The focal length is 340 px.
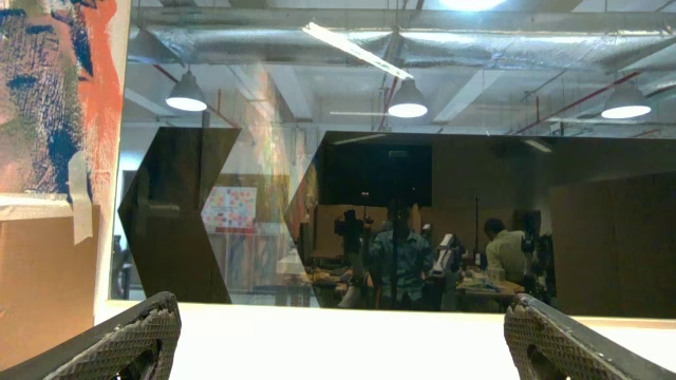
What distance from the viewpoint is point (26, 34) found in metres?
0.631

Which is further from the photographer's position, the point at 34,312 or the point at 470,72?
the point at 470,72

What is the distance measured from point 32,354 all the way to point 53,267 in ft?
0.516

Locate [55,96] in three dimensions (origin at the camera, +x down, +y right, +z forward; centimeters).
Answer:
(-19.1, -57.8, 68.8)

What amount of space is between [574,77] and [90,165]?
117.7 centimetres

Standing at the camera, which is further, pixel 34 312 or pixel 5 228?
pixel 34 312

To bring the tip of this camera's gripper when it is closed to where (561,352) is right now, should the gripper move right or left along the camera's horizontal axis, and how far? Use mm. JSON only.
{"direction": "right", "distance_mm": 49}

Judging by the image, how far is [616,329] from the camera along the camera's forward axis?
0.761m

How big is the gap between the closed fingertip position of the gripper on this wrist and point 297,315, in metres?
0.762

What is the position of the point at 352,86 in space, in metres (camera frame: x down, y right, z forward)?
(-0.264, 0.029, 0.866)

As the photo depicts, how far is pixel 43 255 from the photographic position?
65.8cm

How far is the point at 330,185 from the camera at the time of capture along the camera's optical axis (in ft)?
2.775

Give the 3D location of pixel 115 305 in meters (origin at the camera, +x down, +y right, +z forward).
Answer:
(0.278, -0.544, 0.821)

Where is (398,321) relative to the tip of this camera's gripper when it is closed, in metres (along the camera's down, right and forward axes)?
(0.267, 0.135, 0.692)

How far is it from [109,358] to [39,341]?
0.821 meters

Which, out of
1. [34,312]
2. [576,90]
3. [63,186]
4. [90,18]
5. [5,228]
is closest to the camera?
[5,228]

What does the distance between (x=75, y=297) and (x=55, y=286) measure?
0.201 feet

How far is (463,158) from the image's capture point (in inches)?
32.97

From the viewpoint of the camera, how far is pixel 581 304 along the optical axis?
79.3cm

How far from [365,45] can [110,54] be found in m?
0.634

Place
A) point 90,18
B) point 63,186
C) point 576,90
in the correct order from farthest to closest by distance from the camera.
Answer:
point 576,90
point 90,18
point 63,186

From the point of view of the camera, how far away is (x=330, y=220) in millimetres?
839

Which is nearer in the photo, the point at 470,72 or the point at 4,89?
the point at 4,89

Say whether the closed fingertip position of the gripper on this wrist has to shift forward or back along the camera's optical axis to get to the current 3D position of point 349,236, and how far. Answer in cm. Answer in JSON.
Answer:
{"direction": "forward", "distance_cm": 73.8}

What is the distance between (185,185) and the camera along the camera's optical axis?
86.1 cm

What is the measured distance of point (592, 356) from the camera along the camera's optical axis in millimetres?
64

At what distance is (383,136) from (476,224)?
30.8cm
